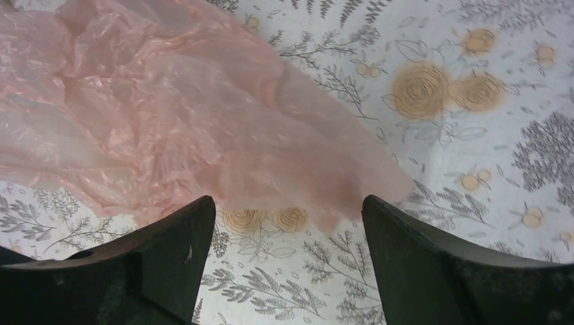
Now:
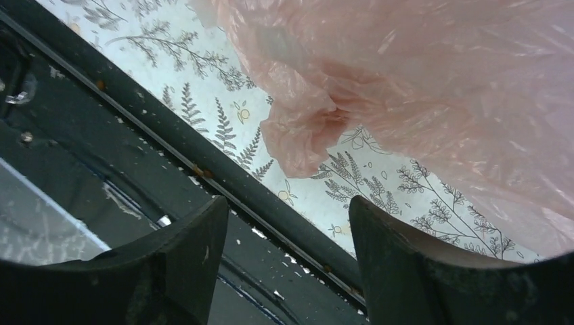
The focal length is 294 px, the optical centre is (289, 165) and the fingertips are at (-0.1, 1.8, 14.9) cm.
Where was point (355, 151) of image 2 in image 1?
[263, 264]
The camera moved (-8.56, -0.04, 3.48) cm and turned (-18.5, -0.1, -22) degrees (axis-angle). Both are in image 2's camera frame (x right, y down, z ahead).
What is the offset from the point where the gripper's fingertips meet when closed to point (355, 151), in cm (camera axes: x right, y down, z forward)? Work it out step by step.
Same point in image 1: (263, 264)
Lens distortion: small
With the camera's turn undone = (263, 264) rotated by (18.5, 0.1, 22) degrees = (249, 152)
Disparity in x = 249 - 355 = -106 px
Pixels from centre = 249 - 289 = -40 px
Depth = (focal length × move right - pixels from centre × move ahead) / disparity = (294 × (-8.56) - (-40) × 3.48) / (-106) = (-2516.64 - (-139.2)) / (-106) = -2377.44 / (-106) = 22.4 cm
Right of the camera = (x - centre x) × depth / focal length = (355 - 289) × 22.4 / 294 = 5.0 cm
Down from the camera = (y - centre y) × depth / focal length = (151 - 165) × 22.4 / 294 = -1.1 cm
From the fingertips = (right, down, depth) - fingertips = (5.0, -1.1, 22.4) - (-0.1, 1.8, 14.9) = (5.1, -2.9, 7.5) cm
If I closed now, would that point be between the fingertips? no
